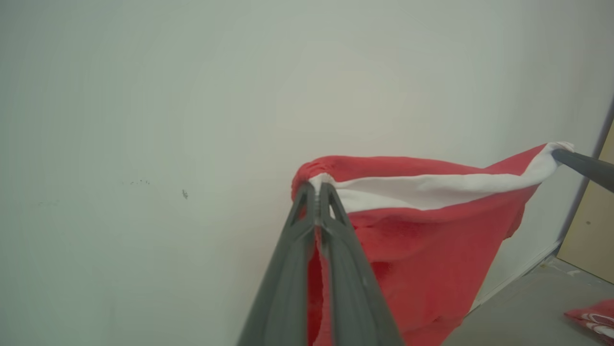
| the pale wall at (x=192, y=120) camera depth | 0.21 m |
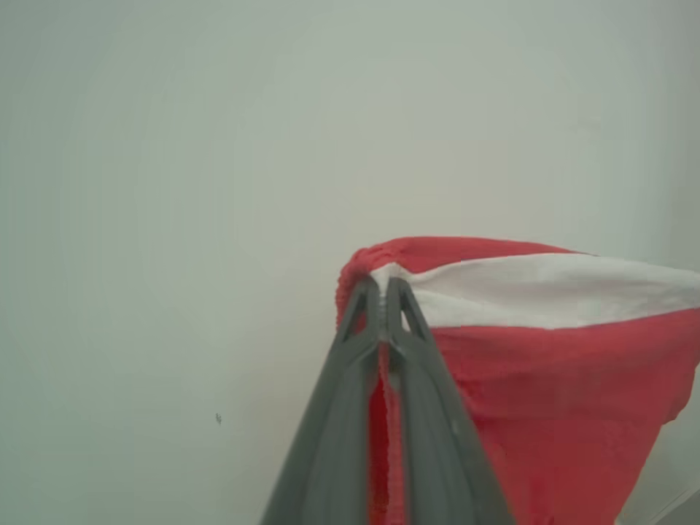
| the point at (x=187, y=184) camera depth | 0.27 m |
